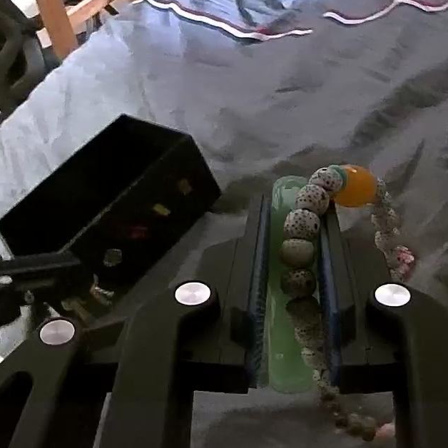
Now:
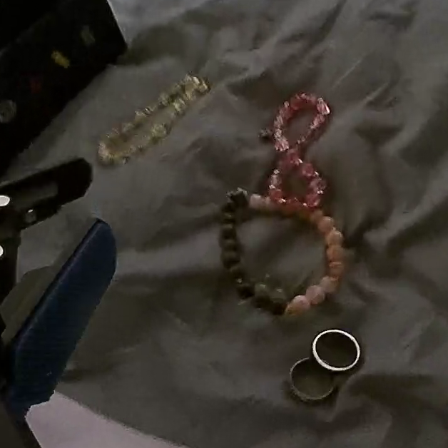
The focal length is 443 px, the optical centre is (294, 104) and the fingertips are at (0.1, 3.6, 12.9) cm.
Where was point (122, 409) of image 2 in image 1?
out of view
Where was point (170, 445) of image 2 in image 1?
out of view
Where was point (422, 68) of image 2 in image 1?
out of view
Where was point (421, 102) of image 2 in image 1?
out of view
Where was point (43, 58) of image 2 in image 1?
[145, 209]
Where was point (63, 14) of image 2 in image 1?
[160, 168]
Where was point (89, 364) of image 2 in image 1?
out of view
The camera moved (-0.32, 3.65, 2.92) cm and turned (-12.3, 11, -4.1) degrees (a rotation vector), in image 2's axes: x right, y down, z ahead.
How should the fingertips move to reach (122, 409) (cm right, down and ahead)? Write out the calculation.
Same point in image 1: out of view, so can't triangulate
Depth: about 14.6 cm
Right of the camera: about -7.4 cm
Down from the camera: about 13.2 cm
From the fingertips = (right, down, depth) - fingertips = (-7.4, 13.2, 14.6) - (0.1, 3.6, 12.9) = (-7.5, 9.6, 1.7) cm
If I closed now, would that point be between the fingertips? no
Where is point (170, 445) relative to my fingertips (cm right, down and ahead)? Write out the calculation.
Same point in image 1: out of view, so can't triangulate
Depth: about 13.4 cm
Right of the camera: about -5.0 cm
Down from the camera: about 13.8 cm
From the fingertips = (right, down, depth) - fingertips = (-5.0, 13.8, 13.4) - (0.1, 3.6, 12.9) = (-5.1, 10.2, 0.5) cm
If I closed now, would that point be between the fingertips? no
